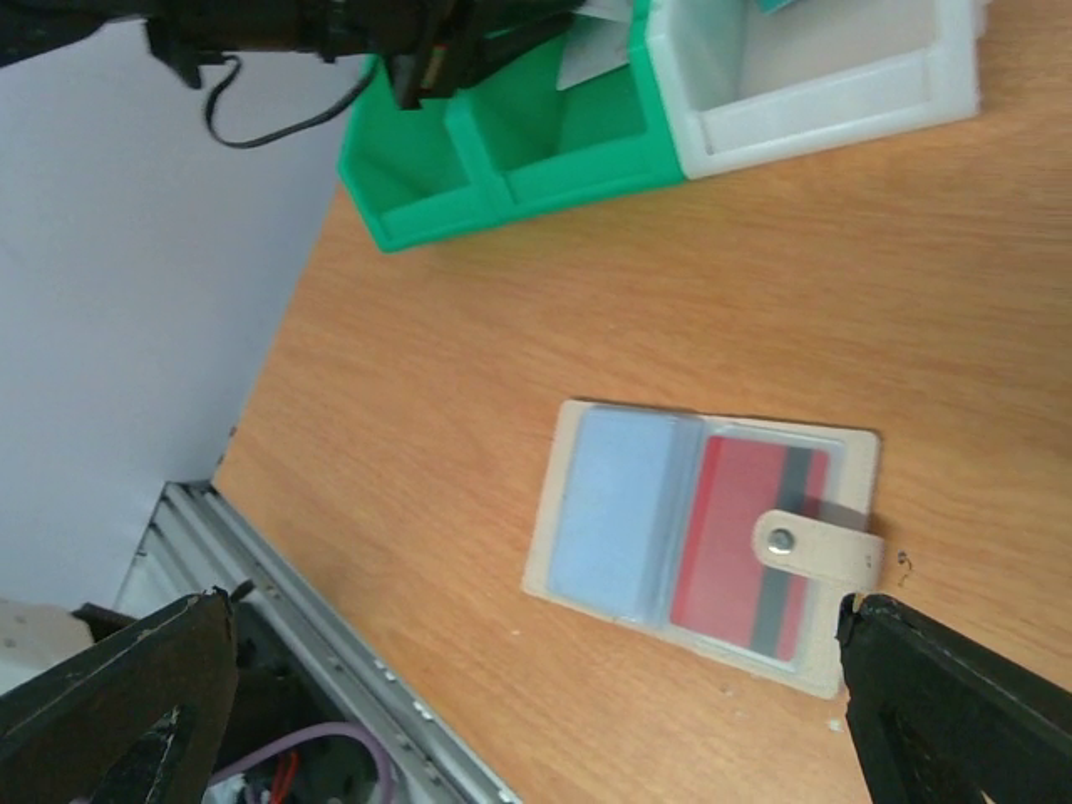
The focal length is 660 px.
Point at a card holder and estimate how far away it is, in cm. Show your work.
Position in the image: (709, 535)
Opposite edges: (686, 646), (735, 418)
Size in pixels = √((735 - 686)² + (646 - 418)²) = 233 px
Physical size ≈ 10.2 cm
Depth = focal length × physical size / size in pixels = 660 × 10.2 / 233 = 28.9 cm
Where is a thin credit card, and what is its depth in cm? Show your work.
Position in the image: (731, 598)
Opposite edges: (731, 642), (770, 444)
Size in pixels = √((770 - 731)² + (642 - 444)²) = 202 px
Physical size ≈ 8.5 cm
Depth = focal length × physical size / size in pixels = 660 × 8.5 / 202 = 27.8 cm
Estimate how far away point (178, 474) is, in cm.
65.9
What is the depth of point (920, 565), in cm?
24.1
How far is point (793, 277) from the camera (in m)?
0.303
